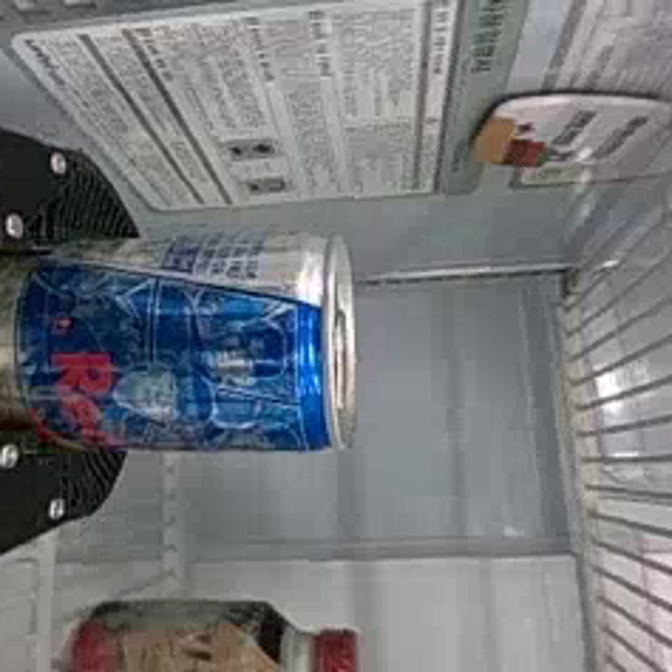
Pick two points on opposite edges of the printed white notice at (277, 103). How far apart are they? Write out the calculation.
True size ~ 13.8 cm
Opposite edges: (70, 116), (444, 94)
Apparent size = sqrt((444 - 70)**2 + (116 - 94)**2) = 375 px
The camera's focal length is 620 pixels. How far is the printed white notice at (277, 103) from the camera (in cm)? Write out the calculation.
Distance from the camera = focal length * true size / apparent size = 620 * 13.8 / 375 = 22.8 cm
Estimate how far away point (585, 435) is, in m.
0.393
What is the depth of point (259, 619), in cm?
27.7
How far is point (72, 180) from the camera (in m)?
0.152
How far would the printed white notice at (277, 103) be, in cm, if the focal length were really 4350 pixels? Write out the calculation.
Distance from the camera = focal length * true size / apparent size = 4350 * 13.8 / 375 = 160.1 cm
